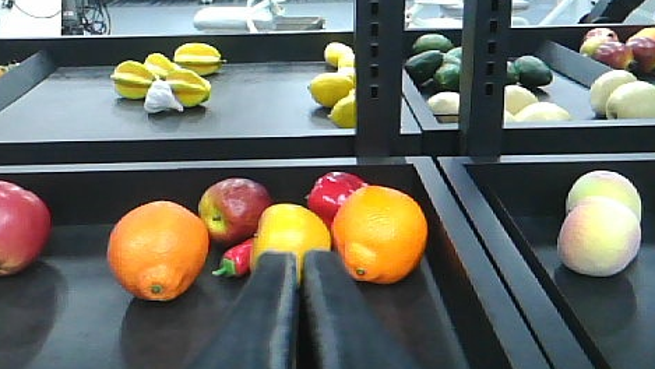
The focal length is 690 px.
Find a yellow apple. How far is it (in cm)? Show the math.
Location: (289, 229)
Edges: (256, 234), (330, 241)
Apparent size = sqrt((330 - 256)**2 + (241 - 234)**2) = 74 px
Actual size ~ 7.1 cm
Depth = focal length * actual size / apparent size = 690 * 7.1 / 74 = 66.2 cm
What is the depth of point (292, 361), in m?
0.099
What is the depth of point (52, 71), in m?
1.560
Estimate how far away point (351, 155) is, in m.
0.910
